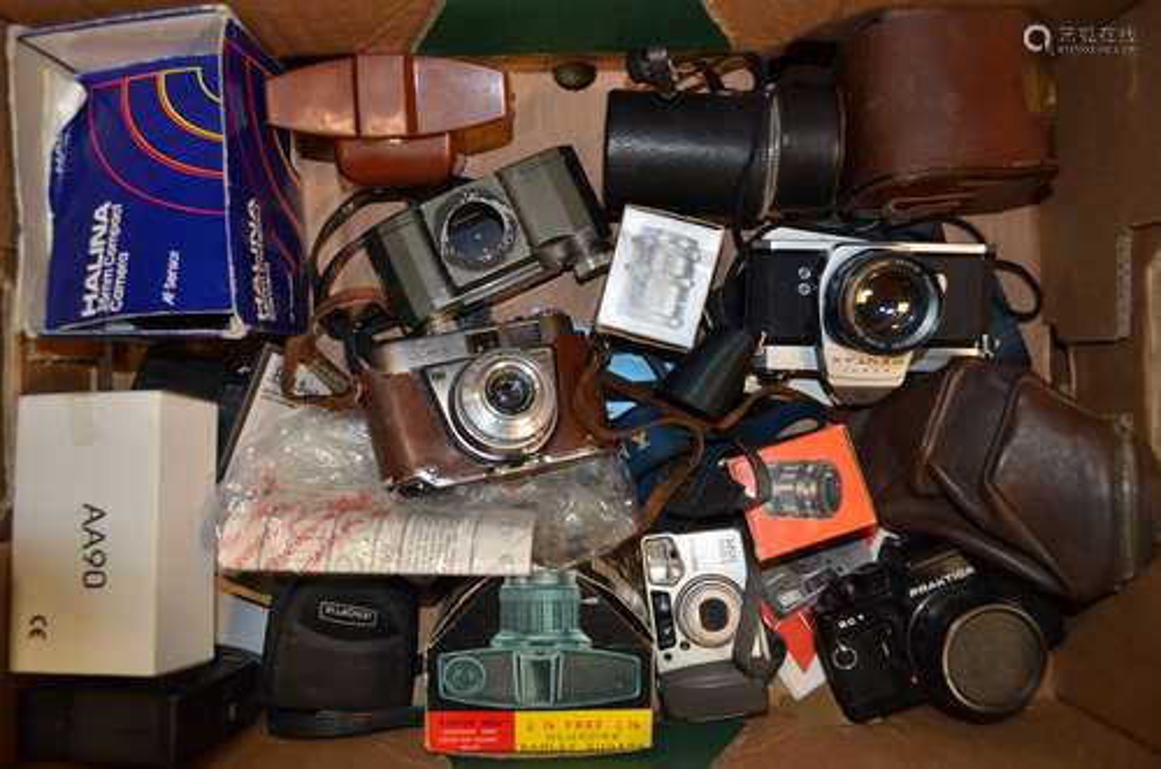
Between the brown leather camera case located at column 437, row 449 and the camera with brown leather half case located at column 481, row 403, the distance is 1.5in.
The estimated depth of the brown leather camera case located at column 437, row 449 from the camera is 33.7in.
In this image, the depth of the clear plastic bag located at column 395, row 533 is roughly 32.8in.
